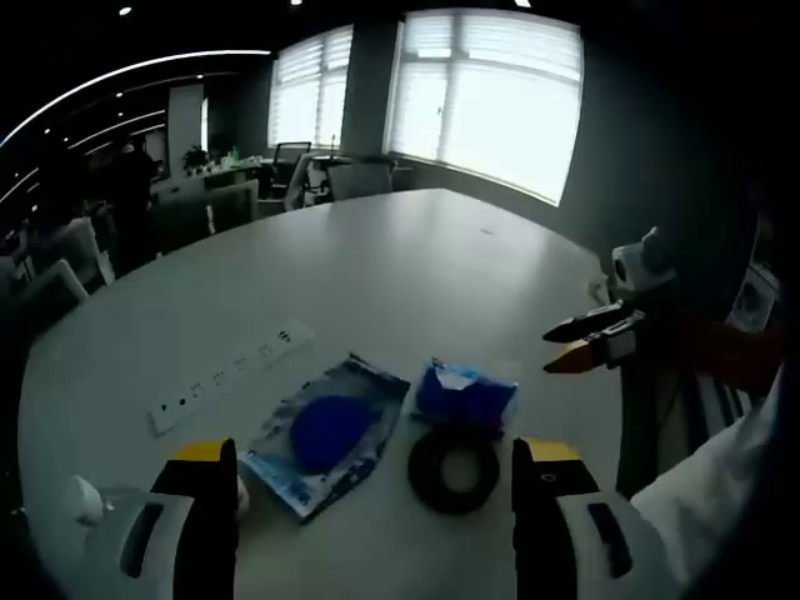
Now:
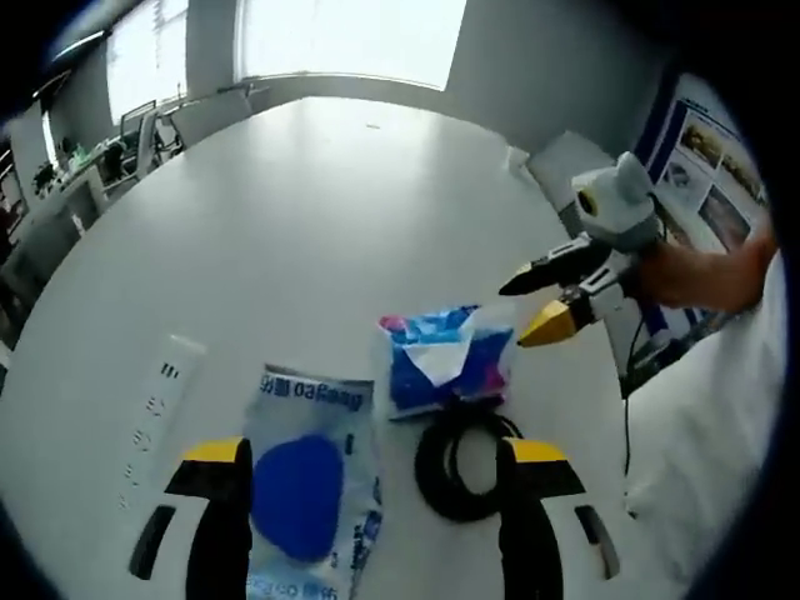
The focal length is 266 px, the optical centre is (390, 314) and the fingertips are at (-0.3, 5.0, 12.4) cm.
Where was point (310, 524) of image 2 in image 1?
[326, 448]
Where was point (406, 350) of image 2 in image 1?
[436, 371]
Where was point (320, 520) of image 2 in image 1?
[334, 449]
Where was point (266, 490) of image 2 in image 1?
[310, 417]
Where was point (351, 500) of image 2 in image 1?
[361, 448]
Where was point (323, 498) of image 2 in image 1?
[344, 437]
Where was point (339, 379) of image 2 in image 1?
[391, 375]
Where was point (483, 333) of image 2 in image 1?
[491, 382]
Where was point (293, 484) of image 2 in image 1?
[330, 420]
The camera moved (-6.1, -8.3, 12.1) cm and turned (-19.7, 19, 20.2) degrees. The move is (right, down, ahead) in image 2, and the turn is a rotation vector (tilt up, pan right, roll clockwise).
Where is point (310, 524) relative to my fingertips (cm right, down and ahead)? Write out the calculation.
Same point in image 1: (326, 448)
Lens distortion: too large to triangulate
Depth ≈ 16.6 cm
Right of the camera ≈ -6.8 cm
Down from the camera ≈ 17.9 cm
From the fingertips = (right, down, depth) − fingertips = (-6.8, 17.9, 16.6) − (-0.3, 5.0, 12.4) = (-6.5, 12.9, 4.2) cm
Would closing now pinch that exact spot? no
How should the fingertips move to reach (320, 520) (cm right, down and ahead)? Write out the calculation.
Same point in image 1: (334, 449)
Lens distortion: too large to triangulate
Depth ≈ 16.9 cm
Right of the camera ≈ -5.9 cm
Down from the camera ≈ 17.4 cm
From the fingertips = (right, down, depth) − fingertips = (-5.9, 17.4, 16.9) − (-0.3, 5.0, 12.4) = (-5.6, 12.4, 4.5) cm
Would closing now pinch that exact spot? no
